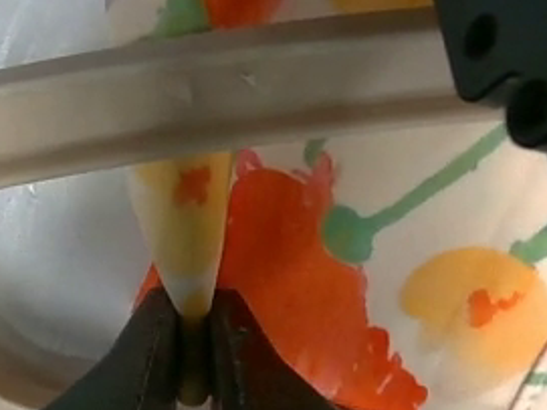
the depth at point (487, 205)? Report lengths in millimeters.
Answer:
155 mm
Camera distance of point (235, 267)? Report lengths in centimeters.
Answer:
15.2 cm
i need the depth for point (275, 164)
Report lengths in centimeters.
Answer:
14.7 cm
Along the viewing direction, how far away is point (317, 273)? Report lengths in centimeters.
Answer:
15.7 cm
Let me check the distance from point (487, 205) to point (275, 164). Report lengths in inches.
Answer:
1.6 in
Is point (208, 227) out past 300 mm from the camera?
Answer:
no
